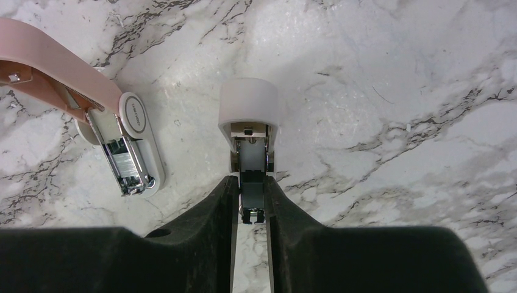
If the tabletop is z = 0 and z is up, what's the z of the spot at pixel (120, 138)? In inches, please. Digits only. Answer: 0.7
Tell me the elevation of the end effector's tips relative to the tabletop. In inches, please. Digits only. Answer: 0.9
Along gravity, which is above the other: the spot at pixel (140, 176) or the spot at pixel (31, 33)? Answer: spot at pixel (31, 33)
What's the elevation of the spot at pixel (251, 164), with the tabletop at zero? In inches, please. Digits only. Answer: 0.8
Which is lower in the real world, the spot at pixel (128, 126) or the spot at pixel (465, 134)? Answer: spot at pixel (465, 134)
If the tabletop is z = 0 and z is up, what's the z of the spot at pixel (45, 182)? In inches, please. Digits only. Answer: 0.0
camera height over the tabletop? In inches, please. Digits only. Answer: 6.2
